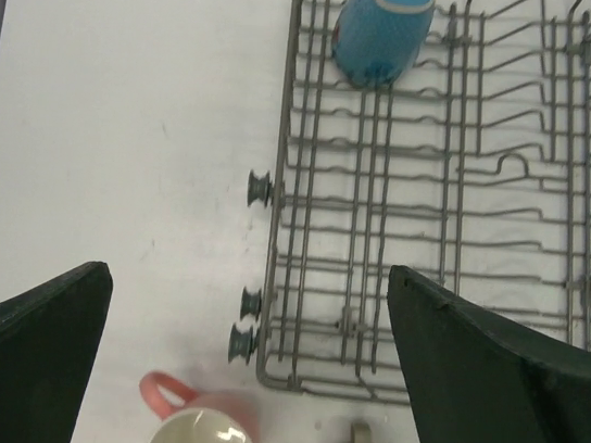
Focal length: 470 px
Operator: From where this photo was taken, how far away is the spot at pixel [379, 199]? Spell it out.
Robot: Eighteen inches
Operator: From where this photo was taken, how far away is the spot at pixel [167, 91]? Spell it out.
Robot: Nineteen inches
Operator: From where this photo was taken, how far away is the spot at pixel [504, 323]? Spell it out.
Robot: Four inches
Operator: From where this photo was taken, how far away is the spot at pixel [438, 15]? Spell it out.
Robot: Nineteen inches
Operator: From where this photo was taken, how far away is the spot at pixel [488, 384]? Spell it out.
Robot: Three inches
